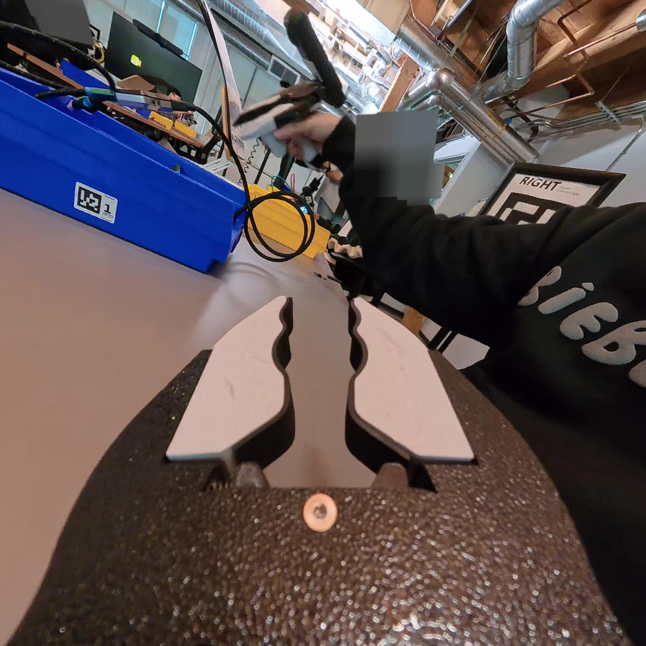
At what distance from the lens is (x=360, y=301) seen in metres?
0.121

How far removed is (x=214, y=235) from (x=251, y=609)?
371 mm

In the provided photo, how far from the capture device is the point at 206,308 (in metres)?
0.303

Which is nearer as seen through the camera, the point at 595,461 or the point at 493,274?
the point at 595,461

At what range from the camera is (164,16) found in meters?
4.905

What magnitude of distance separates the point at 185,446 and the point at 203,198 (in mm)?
338

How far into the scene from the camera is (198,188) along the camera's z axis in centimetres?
32.2

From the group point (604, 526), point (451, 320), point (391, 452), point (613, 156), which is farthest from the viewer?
point (613, 156)

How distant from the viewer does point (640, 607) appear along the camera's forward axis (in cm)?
18.4

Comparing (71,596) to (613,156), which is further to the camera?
(613,156)

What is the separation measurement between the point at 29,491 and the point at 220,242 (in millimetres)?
300

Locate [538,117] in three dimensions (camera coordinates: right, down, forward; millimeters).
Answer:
(2553, -2437, 3271)

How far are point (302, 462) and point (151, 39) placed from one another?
722.0 cm

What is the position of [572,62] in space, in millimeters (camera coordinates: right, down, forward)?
(2152, -2247, 2379)

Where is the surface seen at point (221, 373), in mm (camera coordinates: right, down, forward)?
(-31, 15, 83)

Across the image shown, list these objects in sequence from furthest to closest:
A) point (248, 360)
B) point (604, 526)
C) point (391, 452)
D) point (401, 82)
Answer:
point (401, 82), point (604, 526), point (248, 360), point (391, 452)

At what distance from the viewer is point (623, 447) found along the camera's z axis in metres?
0.224

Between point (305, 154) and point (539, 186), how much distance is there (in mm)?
569

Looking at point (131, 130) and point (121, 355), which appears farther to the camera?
point (131, 130)

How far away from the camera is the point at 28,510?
10.9cm

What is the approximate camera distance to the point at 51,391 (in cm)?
15.1

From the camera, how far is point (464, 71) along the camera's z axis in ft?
10.645

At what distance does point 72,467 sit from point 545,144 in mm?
4932
